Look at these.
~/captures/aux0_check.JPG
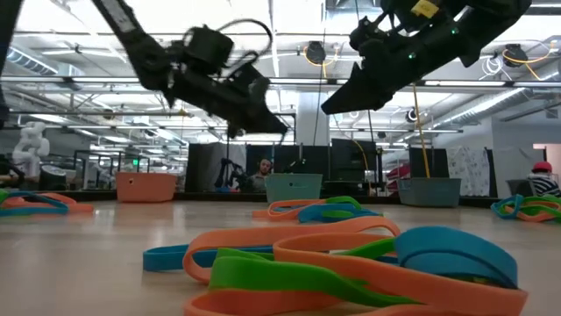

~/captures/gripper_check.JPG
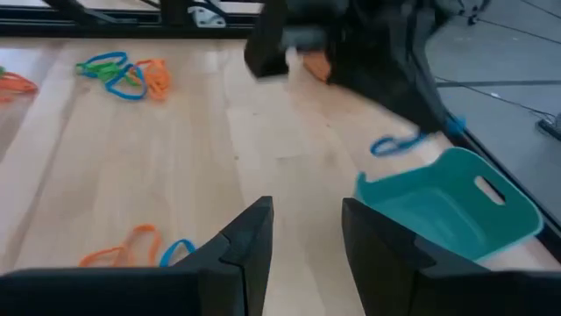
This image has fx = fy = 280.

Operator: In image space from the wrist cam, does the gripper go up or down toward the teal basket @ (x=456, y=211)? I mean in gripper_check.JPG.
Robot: down
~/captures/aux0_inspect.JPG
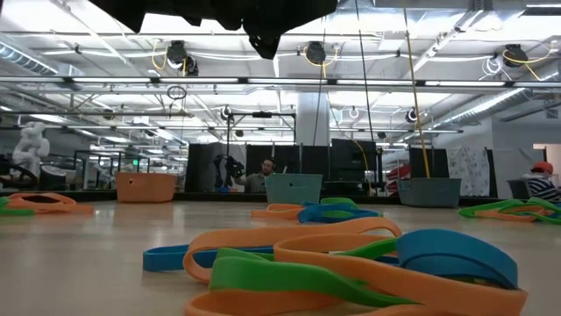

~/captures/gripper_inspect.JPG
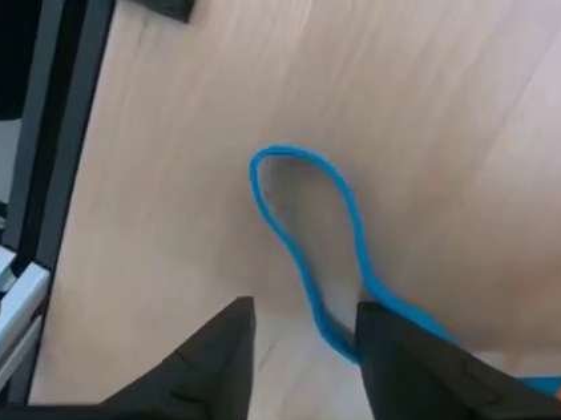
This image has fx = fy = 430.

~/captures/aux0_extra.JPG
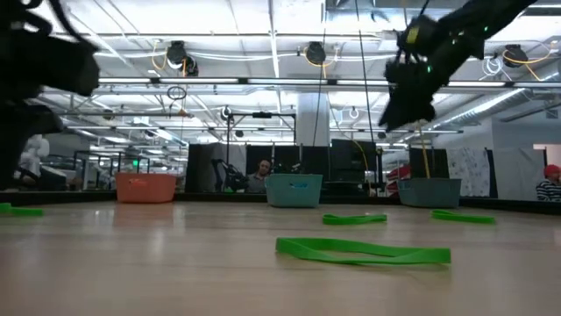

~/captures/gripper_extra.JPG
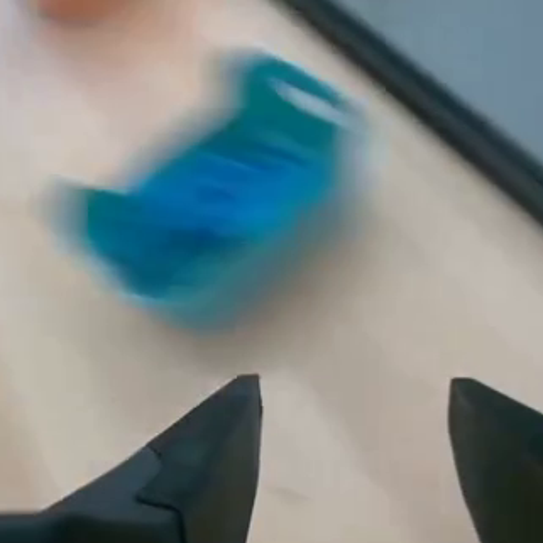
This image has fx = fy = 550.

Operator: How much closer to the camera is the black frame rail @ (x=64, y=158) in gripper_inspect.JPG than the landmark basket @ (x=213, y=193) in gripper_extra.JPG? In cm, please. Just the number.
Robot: 18.9
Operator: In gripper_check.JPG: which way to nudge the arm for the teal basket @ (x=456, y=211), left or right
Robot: right
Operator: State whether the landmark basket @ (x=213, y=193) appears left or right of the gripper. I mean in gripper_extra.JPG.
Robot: left
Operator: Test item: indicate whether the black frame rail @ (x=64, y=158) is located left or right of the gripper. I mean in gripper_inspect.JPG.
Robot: left
